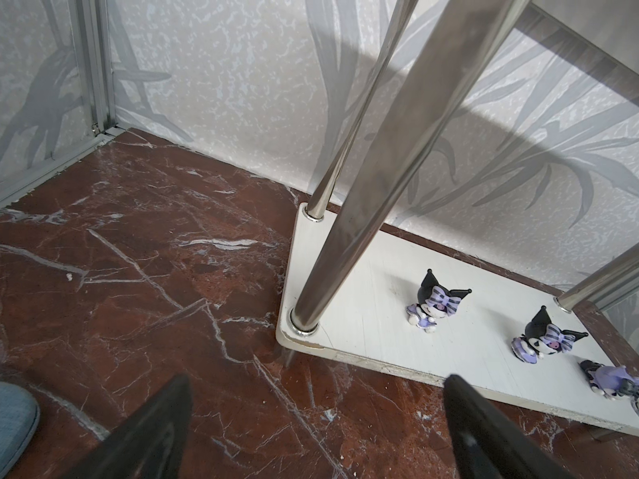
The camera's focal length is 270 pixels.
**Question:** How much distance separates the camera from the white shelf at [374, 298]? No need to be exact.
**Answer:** 0.30 m.

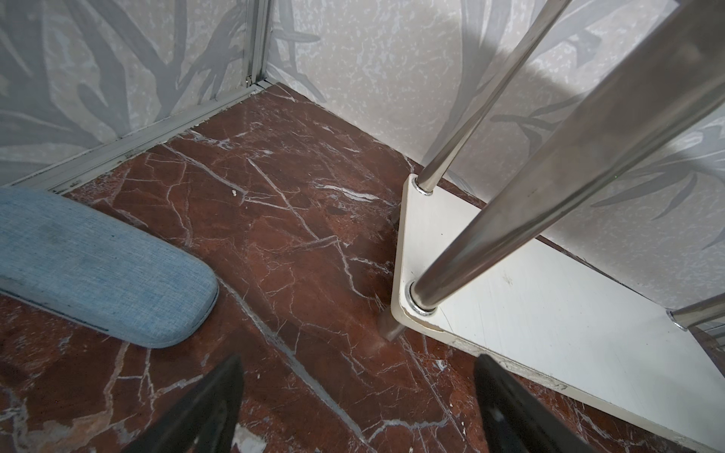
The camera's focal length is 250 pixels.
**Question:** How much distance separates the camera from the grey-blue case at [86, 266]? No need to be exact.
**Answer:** 0.16 m.

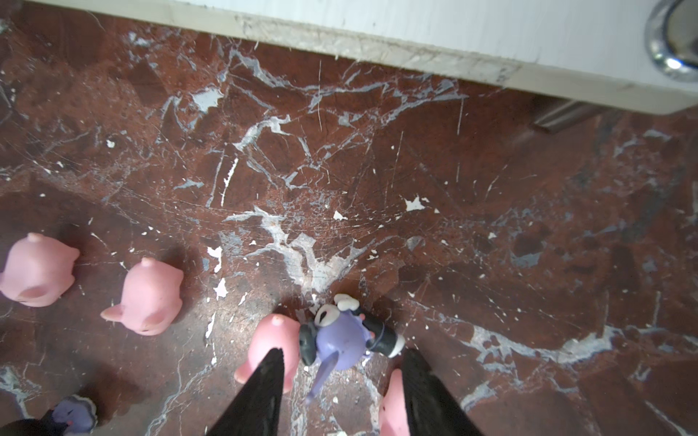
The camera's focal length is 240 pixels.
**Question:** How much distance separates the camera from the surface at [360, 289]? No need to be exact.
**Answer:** 0.16 m.

